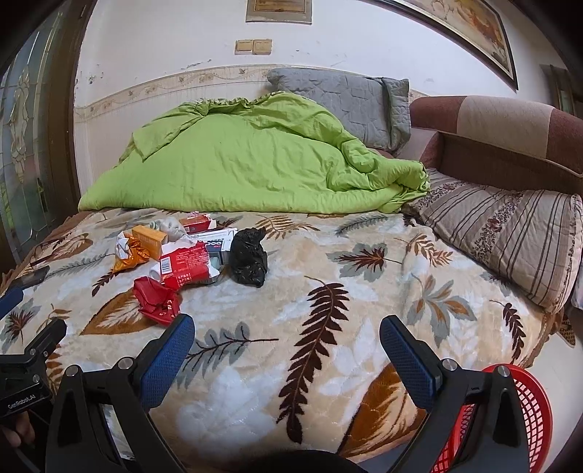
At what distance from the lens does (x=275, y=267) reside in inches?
14.77

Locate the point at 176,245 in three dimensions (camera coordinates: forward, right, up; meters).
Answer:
(0.341, -0.186, 0.011)

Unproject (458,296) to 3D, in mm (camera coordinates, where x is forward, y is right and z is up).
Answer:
(301, 298, -79)

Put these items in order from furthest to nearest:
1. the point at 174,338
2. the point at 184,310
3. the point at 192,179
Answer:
the point at 192,179
the point at 184,310
the point at 174,338

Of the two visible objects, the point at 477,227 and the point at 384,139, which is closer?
the point at 477,227

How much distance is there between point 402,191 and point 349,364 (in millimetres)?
643

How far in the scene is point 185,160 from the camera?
0.633 meters

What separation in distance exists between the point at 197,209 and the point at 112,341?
0.479 m

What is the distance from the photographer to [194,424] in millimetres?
152

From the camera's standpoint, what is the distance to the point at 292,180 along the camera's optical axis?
693mm

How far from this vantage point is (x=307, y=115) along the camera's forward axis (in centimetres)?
72.7

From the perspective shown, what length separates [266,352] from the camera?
229mm

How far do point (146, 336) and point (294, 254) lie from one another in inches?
11.10

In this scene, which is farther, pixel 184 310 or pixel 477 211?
pixel 477 211

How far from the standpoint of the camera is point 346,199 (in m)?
0.645

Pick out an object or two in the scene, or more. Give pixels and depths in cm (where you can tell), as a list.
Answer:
- striped pillow [510,233]
- blanket [328,320]: 27.1 cm
- red basket [536,400]

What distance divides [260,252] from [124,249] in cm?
24.9

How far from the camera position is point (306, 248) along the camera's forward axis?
0.434m
